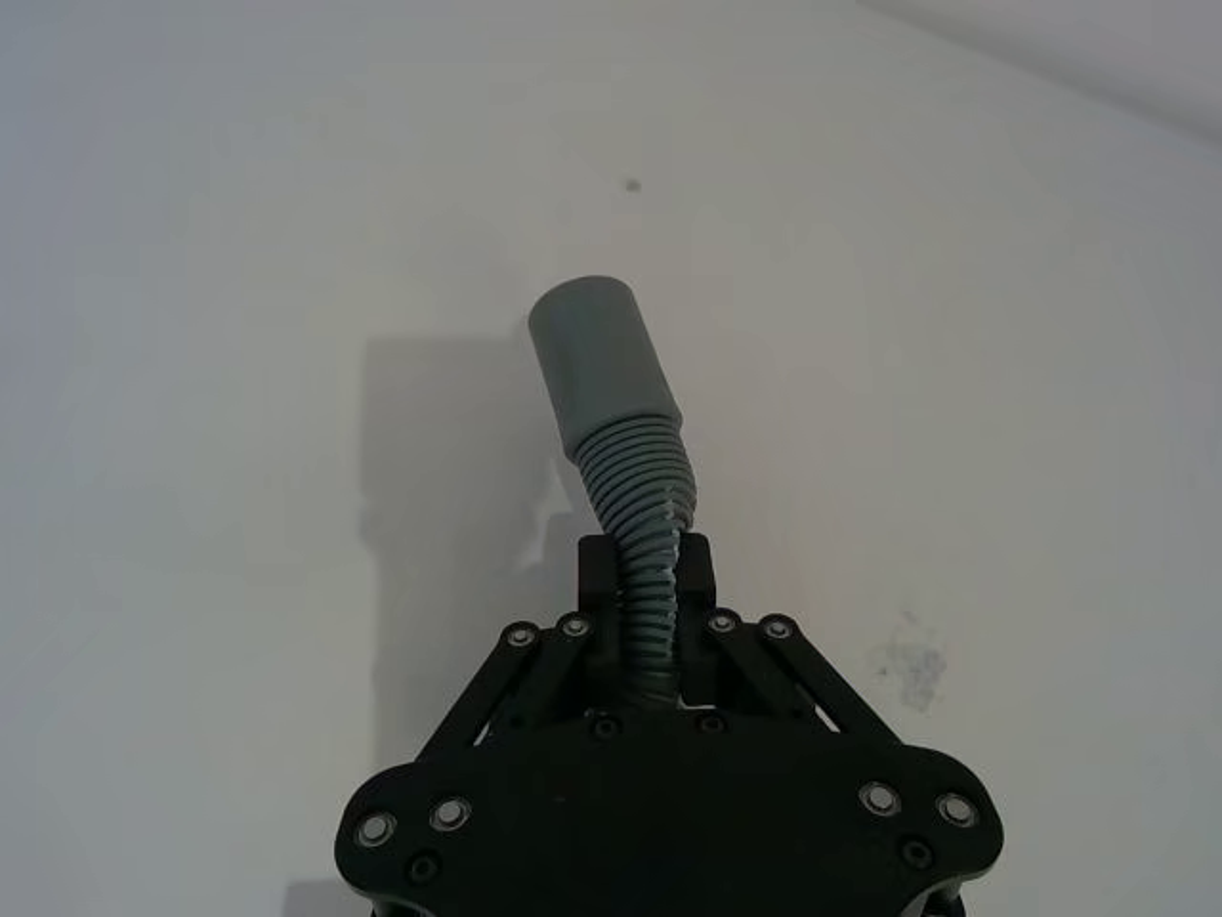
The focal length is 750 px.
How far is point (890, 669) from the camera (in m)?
0.203
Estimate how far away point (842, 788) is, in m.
0.108
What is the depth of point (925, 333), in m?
0.262
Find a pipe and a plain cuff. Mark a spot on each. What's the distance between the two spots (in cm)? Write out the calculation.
Pipe: at (640, 490), depth ≈ 17.3 cm
Plain cuff: at (600, 354), depth ≈ 18.4 cm
Offset in the image plane ≈ 3.4 cm
Depth offset = 18.4 − 17.3 = 1.1 cm
Total distance = √(offset in the image plane² + depth offset²) = √(3.4² + 1.1²) = 3.6 cm
